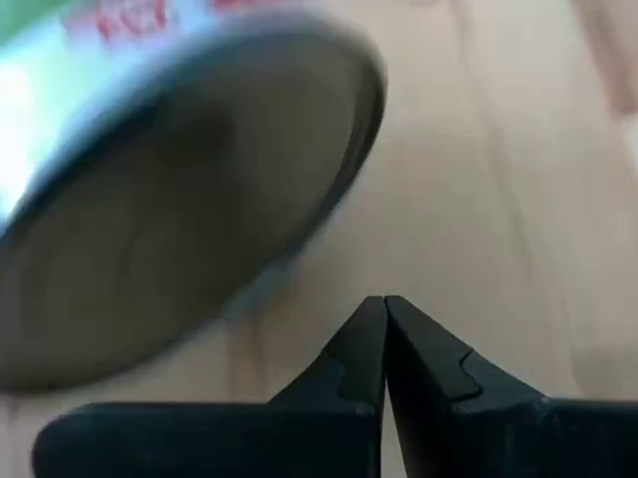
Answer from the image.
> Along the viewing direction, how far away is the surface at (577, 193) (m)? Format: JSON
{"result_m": 0.130}
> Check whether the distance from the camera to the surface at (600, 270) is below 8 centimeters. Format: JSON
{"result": false}
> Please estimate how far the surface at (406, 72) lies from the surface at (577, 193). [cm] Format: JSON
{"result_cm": 6.8}
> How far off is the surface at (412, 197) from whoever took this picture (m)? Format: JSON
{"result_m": 0.132}
